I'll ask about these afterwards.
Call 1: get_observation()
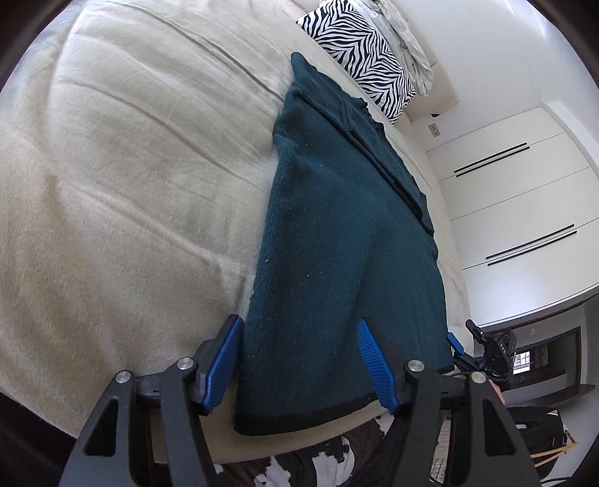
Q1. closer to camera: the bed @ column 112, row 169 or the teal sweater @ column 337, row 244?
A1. bed

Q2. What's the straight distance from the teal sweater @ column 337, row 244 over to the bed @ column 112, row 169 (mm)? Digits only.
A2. 170

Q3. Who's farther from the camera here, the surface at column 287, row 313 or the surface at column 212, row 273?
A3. surface at column 287, row 313

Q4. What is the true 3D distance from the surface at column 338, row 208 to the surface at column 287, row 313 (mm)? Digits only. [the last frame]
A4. 121

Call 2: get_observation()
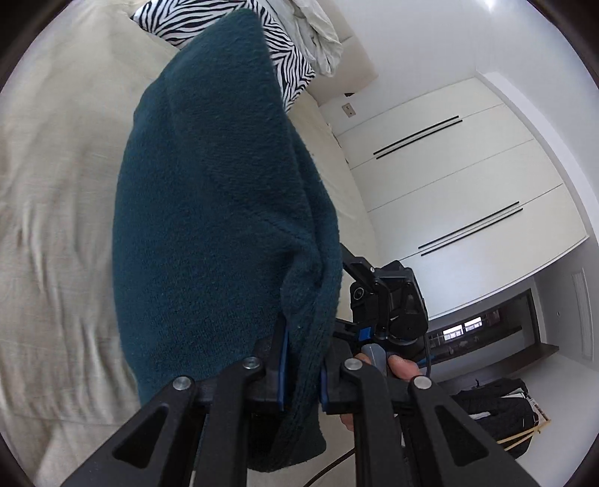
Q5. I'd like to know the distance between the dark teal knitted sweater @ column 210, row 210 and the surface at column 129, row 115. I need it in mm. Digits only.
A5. 236

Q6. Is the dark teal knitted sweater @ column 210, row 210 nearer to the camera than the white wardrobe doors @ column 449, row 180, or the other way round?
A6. dark teal knitted sweater

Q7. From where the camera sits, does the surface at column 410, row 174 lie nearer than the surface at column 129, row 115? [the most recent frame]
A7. Nope

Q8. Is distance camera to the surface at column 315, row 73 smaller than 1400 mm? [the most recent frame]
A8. Yep

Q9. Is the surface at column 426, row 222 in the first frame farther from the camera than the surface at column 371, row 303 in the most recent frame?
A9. Yep

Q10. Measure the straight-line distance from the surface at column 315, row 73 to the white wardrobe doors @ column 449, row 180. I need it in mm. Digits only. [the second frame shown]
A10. 1440

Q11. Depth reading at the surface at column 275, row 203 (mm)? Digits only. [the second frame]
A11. 105

